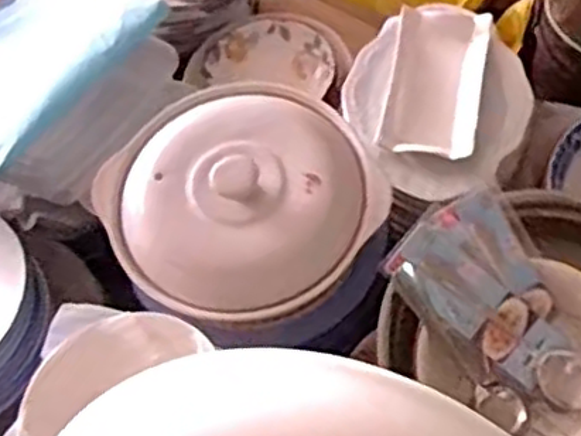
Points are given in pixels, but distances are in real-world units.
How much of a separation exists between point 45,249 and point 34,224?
0.096 ft

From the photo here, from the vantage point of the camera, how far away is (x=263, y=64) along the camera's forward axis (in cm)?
102.6

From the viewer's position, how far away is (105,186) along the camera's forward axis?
0.779 m

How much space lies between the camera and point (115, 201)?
0.774 m

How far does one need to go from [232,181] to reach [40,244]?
294 mm

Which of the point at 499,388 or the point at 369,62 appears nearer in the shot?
the point at 499,388

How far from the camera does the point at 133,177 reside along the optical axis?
30.73 inches

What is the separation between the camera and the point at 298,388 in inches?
10.47

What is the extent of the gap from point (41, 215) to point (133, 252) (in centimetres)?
20.8

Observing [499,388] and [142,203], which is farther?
[142,203]

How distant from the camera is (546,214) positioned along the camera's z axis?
722mm

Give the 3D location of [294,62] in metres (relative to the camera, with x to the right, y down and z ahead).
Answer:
(0.006, -0.186, 1.018)

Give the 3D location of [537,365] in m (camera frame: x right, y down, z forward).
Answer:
(0.206, 0.123, 0.694)

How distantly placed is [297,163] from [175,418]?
0.462 m

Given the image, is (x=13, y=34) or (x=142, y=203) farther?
(x=13, y=34)

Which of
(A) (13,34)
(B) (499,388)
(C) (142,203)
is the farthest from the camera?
(A) (13,34)

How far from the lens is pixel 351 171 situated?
0.734 meters

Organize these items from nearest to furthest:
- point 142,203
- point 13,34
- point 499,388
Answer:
point 499,388
point 142,203
point 13,34

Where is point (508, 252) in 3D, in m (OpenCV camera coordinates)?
(0.185, 0.029, 0.708)

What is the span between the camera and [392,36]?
0.972 metres

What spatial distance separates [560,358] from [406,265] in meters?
0.149

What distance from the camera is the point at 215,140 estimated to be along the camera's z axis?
75.0 centimetres

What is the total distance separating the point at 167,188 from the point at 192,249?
2.32 inches
